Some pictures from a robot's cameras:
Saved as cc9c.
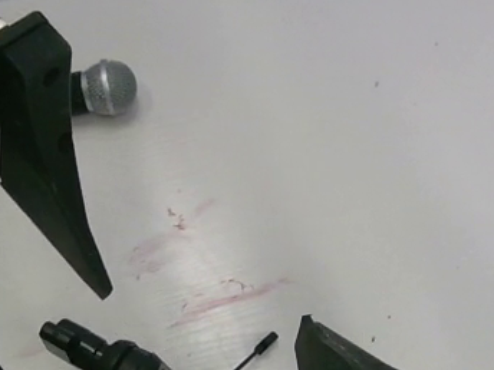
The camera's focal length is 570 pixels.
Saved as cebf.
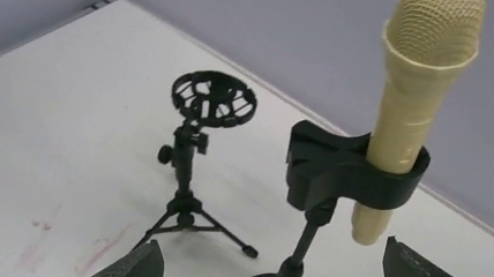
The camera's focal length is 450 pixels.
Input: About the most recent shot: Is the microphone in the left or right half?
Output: right
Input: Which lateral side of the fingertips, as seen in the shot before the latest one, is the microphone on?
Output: left
